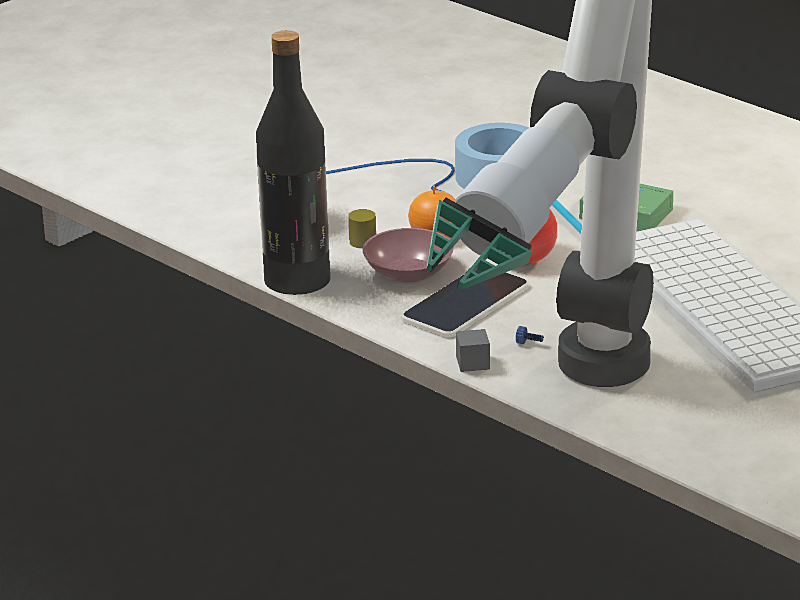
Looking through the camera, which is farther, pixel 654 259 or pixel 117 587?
pixel 117 587

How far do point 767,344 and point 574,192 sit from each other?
0.45 m

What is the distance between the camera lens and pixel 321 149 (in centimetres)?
292.3

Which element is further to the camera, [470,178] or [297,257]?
[470,178]

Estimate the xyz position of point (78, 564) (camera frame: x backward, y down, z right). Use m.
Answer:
(-3.774, 0.378, -0.459)

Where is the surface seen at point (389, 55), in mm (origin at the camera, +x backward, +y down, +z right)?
(-3566, -330, -14)

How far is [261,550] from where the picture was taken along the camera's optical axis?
3.79 metres

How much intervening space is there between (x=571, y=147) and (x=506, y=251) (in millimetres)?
133

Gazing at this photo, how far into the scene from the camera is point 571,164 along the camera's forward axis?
97.32 inches

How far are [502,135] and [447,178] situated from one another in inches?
3.51

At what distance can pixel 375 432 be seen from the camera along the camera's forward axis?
4.07 metres

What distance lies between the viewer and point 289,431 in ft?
13.37

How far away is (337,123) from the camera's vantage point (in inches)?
133.12

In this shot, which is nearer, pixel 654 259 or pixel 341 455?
pixel 654 259

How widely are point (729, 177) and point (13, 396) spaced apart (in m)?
1.44

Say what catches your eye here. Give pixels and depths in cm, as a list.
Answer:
- bolt (525, 336): 286.9 cm
- cylinder (361, 226): 306.6 cm

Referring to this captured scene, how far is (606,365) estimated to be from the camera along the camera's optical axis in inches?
109.22

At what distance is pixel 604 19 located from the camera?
2.54m
